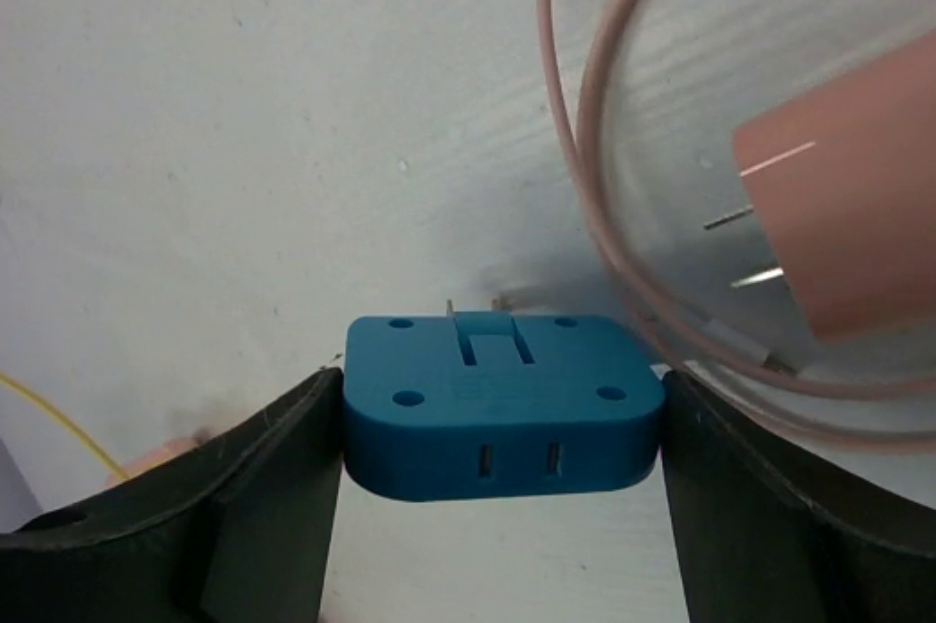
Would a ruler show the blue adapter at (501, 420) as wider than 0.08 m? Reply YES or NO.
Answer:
NO
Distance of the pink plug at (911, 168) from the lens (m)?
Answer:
0.100 m
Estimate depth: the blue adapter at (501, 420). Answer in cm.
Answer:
12.0 cm
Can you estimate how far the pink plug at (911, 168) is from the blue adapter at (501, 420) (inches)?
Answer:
2.9 in
